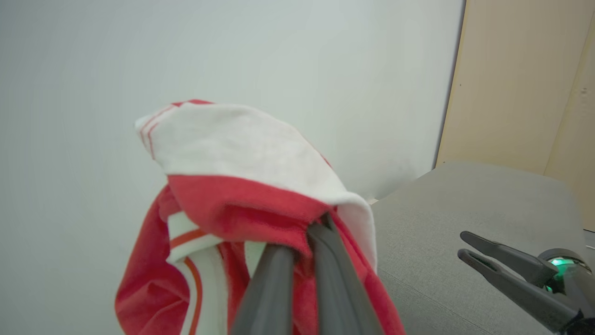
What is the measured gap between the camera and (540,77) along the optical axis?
102.6 cm

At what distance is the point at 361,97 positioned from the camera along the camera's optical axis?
3.043ft

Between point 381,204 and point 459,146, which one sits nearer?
point 381,204

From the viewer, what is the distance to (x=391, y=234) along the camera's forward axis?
1.948ft

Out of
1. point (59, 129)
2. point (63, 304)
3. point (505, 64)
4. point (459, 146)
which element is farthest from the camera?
point (459, 146)

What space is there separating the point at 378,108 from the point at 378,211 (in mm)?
541

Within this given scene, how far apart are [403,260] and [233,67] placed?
621mm

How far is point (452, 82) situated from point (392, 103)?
2.303ft

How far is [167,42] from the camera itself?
1.511 feet

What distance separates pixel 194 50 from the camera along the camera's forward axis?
0.50 m

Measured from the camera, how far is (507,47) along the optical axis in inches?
42.84

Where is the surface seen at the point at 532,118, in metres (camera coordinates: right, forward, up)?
(1.185, 1.094, 0.296)

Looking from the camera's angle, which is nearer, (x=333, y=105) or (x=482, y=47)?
(x=333, y=105)

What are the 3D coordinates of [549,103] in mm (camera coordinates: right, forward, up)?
(1214, 1029, 357)

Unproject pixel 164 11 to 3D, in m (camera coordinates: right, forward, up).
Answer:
(-0.271, 0.442, 0.335)

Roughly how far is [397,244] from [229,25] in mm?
671

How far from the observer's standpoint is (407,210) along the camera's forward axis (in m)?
0.69

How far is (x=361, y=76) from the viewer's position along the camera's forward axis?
0.89 m

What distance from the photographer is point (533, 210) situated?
613 millimetres

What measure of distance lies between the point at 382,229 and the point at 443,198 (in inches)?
10.55

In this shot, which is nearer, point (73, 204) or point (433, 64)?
point (73, 204)

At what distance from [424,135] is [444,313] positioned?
1.26 meters

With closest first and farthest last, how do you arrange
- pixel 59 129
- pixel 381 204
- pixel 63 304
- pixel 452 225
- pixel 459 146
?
pixel 59 129
pixel 63 304
pixel 452 225
pixel 381 204
pixel 459 146
